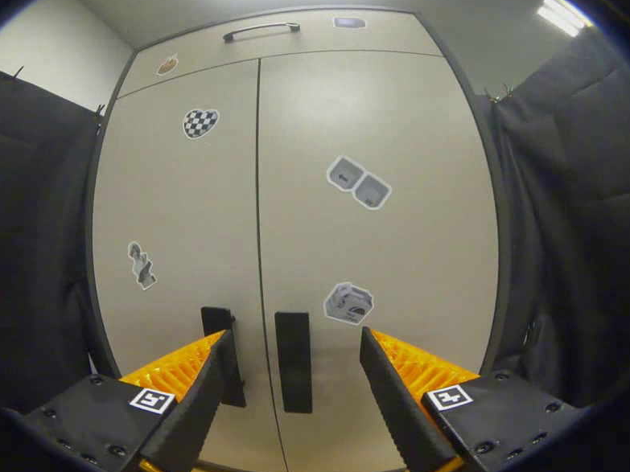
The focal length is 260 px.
Weighing the spot at (152,250) against the spot at (172,387) for camera distance, the nearer is the spot at (172,387).
The estimated depth of the spot at (195,289) from the camera is 0.255 m.
The camera sees the spot at (487,363) at a depth of 0.221 m.
Relative to the camera, the spot at (346,399) sits at a depth of 0.238 m.
The spot at (291,122) has a depth from the camera of 0.251 m.
From the viewpoint of this photo, the spot at (386,42) is 0.245 m away.
The spot at (346,399) lies at a distance from the spot at (152,250) of about 0.300 m.
